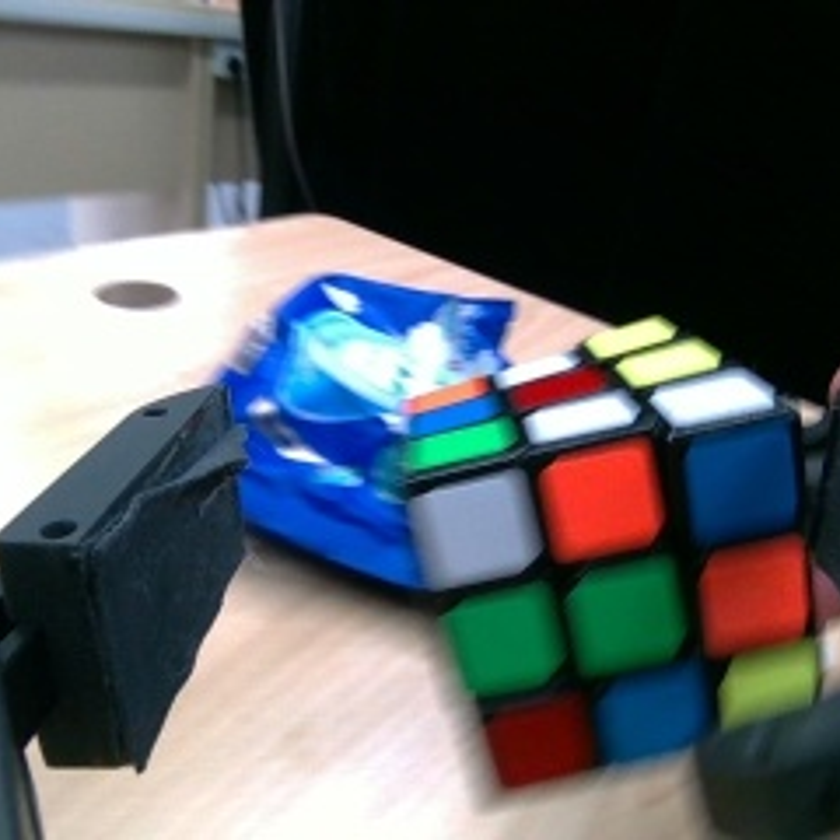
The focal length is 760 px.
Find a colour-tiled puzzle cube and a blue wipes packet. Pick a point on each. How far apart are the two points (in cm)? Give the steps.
Colour-tiled puzzle cube: at (603, 463), depth ≈ 11.9 cm
Blue wipes packet: at (365, 341), depth ≈ 34.9 cm
Gap in the image plane ≈ 7.6 cm
Depth gap = 34.9 − 11.9 = 23.0 cm
Distance = √(gap in the image plane² + depth gap²) = √(7.6² + 23.0²) = 24.2 cm
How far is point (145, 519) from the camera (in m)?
0.073
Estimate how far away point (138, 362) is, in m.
0.392
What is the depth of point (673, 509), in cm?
12.0
